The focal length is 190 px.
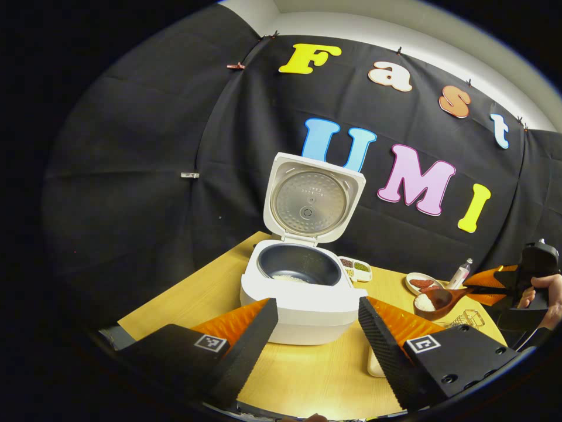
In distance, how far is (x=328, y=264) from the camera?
47.9cm

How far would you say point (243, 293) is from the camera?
277 millimetres

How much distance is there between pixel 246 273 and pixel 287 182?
26.9 centimetres

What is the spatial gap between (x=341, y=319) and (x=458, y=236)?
0.929 meters

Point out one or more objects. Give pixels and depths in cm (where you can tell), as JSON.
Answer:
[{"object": "rice cooker", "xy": [300, 293], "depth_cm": 28.3}, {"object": "small bottle", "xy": [460, 273], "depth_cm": 51.2}, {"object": "desk", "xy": [315, 375]}, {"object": "wire chopstick holder", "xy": [470, 318]}, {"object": "wooden spoon", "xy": [441, 299], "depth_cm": 21.1}]

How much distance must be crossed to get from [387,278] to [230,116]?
116.5cm

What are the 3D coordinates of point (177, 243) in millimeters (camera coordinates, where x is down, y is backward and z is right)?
(188, -889, -566)

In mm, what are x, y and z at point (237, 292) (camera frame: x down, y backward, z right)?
(261, -483, -135)

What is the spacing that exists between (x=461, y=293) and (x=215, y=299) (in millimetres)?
568

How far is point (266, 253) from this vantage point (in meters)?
0.474

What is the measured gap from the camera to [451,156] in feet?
1.924

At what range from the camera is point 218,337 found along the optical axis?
0.264 feet

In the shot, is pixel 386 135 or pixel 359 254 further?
pixel 359 254

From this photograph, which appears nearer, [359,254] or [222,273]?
[222,273]

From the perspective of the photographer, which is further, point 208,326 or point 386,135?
point 386,135

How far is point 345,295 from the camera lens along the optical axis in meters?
0.283

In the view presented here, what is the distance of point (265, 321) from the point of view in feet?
0.365

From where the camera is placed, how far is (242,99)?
814 mm
